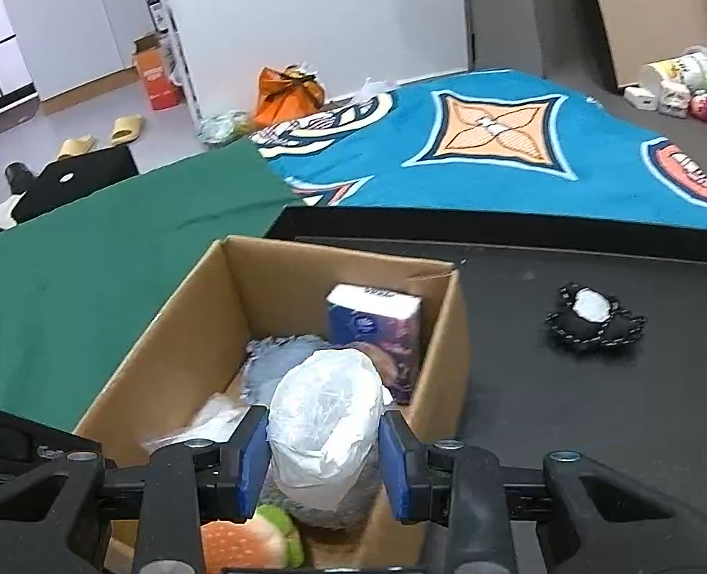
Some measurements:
Q: Is the spot at (620, 321) or is the spot at (680, 85) the farther one from the camera?
A: the spot at (680, 85)
Q: Is the spot at (376, 50) or is the spot at (47, 360) the farther one from the camera?
A: the spot at (376, 50)
Q: camera to the spot at (301, 51) distance pls
Report lengths in cm.
A: 151.4 cm
Q: Estimate how far from the lens the spot at (116, 8) is. Report lengths in cm.
A: 212.1 cm
Q: How far does the spot at (680, 85) sit from the spot at (620, 321) in cm?
A: 52.3 cm
